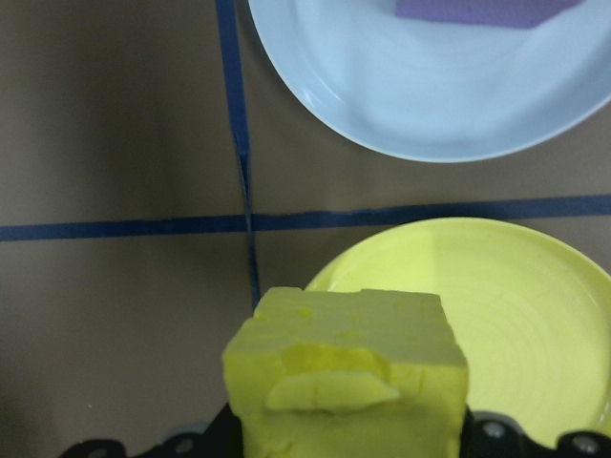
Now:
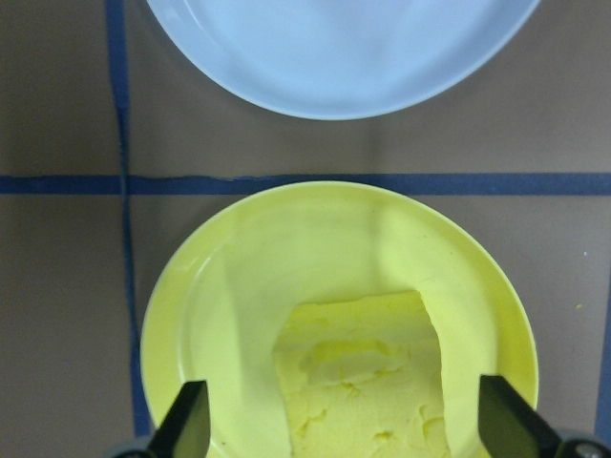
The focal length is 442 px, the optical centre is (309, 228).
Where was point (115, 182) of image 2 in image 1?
[240, 221]
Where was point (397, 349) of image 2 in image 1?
moved
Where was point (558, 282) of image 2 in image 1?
out of view
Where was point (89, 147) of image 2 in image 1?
[215, 191]
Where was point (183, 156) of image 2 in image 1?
[303, 194]
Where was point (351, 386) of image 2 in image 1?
moved
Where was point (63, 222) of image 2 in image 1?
[195, 258]
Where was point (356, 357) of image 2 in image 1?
moved
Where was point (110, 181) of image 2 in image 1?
[236, 220]
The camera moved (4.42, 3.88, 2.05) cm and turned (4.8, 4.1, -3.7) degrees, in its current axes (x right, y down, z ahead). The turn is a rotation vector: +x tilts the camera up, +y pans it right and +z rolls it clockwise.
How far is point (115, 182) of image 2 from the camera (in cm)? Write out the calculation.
In image 1: (240, 221)
Lens distortion: small
With the camera's turn undone = (240, 221) rotated by (-4.8, -4.1, 3.7) degrees = (206, 253)
Parallax in x = 206 - 115 = 91 px
Pixels from centre = 206 - 309 = -103 px
Depth = (focal length * move right - pixels from centre * move ahead) / parallax = (442 * 4.42 - (-103) * 2.05) / 91 = (1953.64 - (-211.15)) / 91 = 2164.79 / 91 = 23.8 cm
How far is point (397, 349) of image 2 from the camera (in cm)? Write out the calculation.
In image 1: it moved, so can't triangulate
Estimated depth ≈ 19.0 cm
